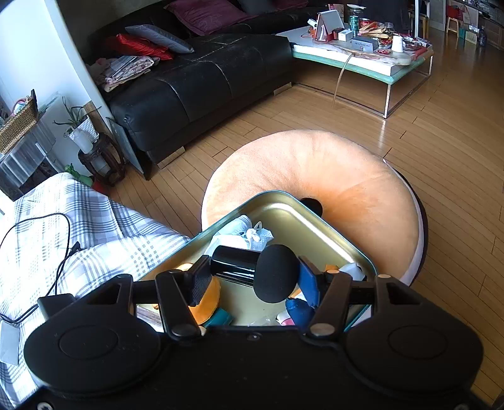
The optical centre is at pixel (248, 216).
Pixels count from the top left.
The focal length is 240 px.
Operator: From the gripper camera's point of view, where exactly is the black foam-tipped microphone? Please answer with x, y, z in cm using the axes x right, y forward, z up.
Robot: (1.1, 12.5, -3.6)
